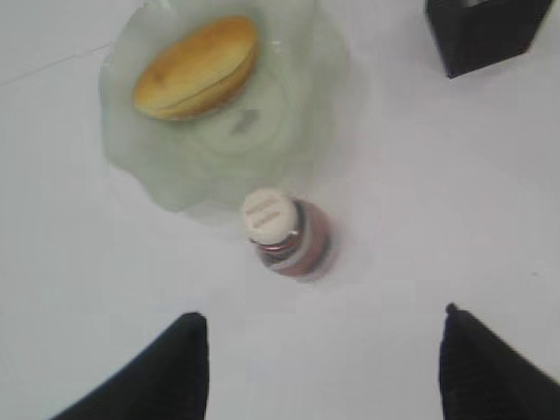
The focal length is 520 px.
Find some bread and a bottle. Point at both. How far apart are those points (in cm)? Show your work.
Bread: pixel (205, 68), depth: about 43.7 cm
Bottle: pixel (288, 229), depth: about 30.1 cm
Gap across the image: about 15.0 cm
Depth gap = 43.7 - 30.1 = 13.6 cm
Total distance = sqrt(gap across the image^2 + depth gap^2) = sqrt(15.0^2 + 13.6^2) = 20.2 cm
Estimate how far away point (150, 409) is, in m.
0.08
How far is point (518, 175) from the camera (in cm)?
44.2
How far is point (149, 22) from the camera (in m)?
0.47
